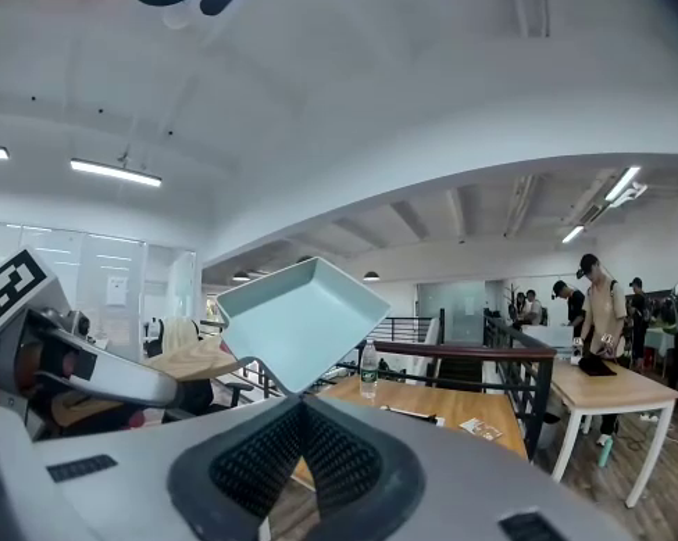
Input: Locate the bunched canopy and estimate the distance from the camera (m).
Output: can't see any bunched canopy
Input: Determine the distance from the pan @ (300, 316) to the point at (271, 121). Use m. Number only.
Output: 3.10
